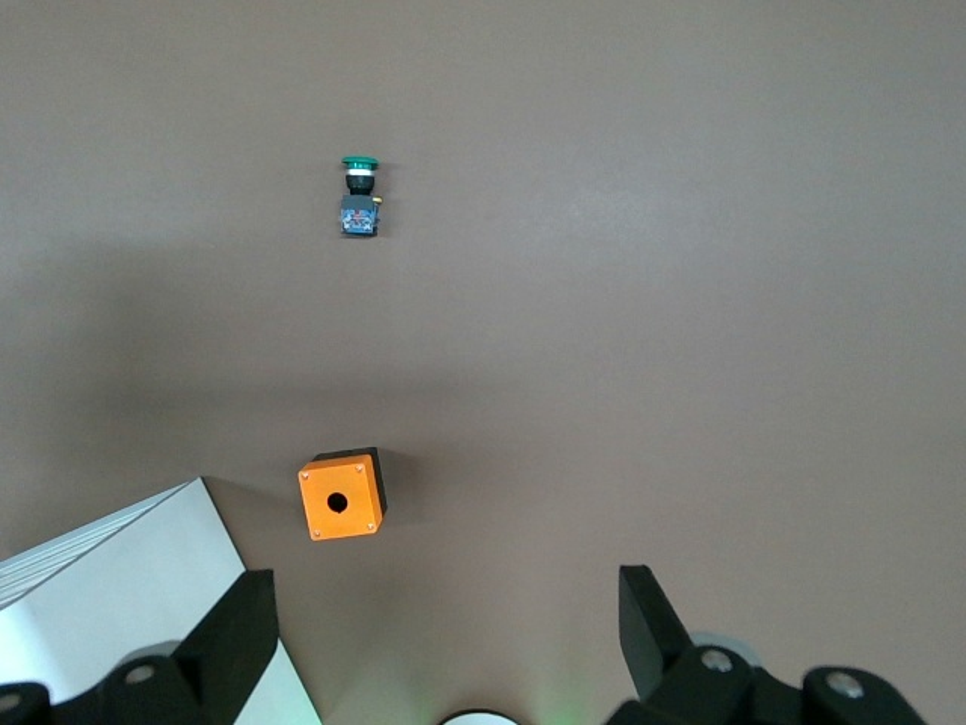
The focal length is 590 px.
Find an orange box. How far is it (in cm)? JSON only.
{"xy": [343, 494], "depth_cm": 62.2}
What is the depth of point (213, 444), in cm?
67.9
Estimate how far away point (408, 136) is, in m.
0.622
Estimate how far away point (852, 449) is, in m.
0.659
